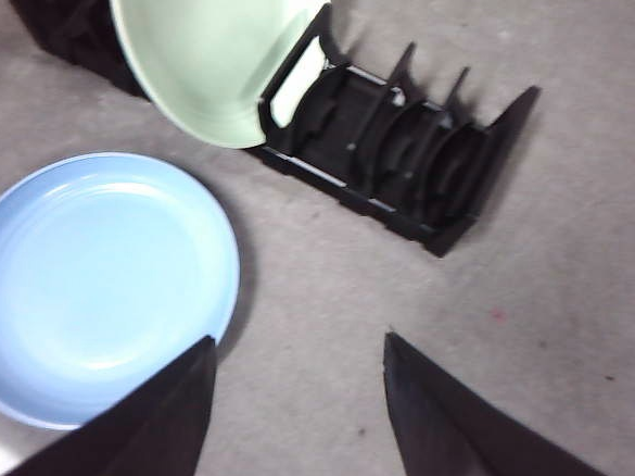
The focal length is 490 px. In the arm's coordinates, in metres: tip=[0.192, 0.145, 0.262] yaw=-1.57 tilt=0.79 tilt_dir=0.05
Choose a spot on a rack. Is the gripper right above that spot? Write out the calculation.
Rack: at (397, 159)
Going straight down, the gripper lands at: (308, 416)
Offset right in the picture: about 0.072 m
Offset up in the picture: about 0.197 m
Picture right, in the arm's axes = (cos(yaw), sin(yaw)) = (cos(-1.57), sin(-1.57)) = (0.001, -1.000)
Picture up, in the arm's axes = (-sin(yaw), cos(yaw)) = (1.000, 0.001)
Move = offset right * picture right + offset up * picture up = 0.072 * (0.001, -1.000) + 0.197 * (1.000, 0.001) = (0.197, -0.072) m
New position = tip + move = (0.192, 0.145) + (0.197, -0.072) = (0.389, 0.073) m
Distance to move = sqrt(0.197^2 + (-0.072)^2) = 0.210 m
Lined up (within 0.02 m)? 0.210 >= 0.02, so no
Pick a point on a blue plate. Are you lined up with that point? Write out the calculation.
Blue plate: at (88, 284)
Going straight down, the gripper lands at: (308, 416)
Offset right in the picture: about -0.163 m
Offset up in the picture: about 0.089 m
Picture right, in the arm's axes = (cos(yaw), sin(yaw)) = (cos(-1.57), sin(-1.57)) = (0.001, -1.000)
Picture up, in the arm's axes = (-sin(yaw), cos(yaw)) = (1.000, 0.001)
Move = offset right * picture right + offset up * picture up = -0.163 * (0.001, -1.000) + 0.089 * (1.000, 0.001) = (0.089, 0.163) m
New position = tip + move = (0.192, 0.145) + (0.089, 0.163) = (0.281, 0.308) m
Distance to move = sqrt(0.089^2 + 0.163^2) = 0.186 m
Lined up (within 0.02 m)? 0.186 >= 0.02, so no
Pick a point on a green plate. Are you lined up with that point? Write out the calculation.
Green plate: at (218, 45)
Going straight down, the gripper lands at: (308, 416)
Offset right in the picture: about -0.070 m
Offset up in the picture: about 0.261 m
Picture right, in the arm's axes = (cos(yaw), sin(yaw)) = (cos(-1.57), sin(-1.57)) = (0.001, -1.000)
Picture up, in the arm's axes = (-sin(yaw), cos(yaw)) = (1.000, 0.001)
Move = offset right * picture right + offset up * picture up = -0.070 * (0.001, -1.000) + 0.261 * (1.000, 0.001) = (0.261, 0.070) m
New position = tip + move = (0.192, 0.145) + (0.261, 0.070) = (0.453, 0.215) m
Distance to move = sqrt(0.261^2 + 0.070^2) = 0.270 m
Lined up (within 0.02 m)? 0.270 >= 0.02, so no
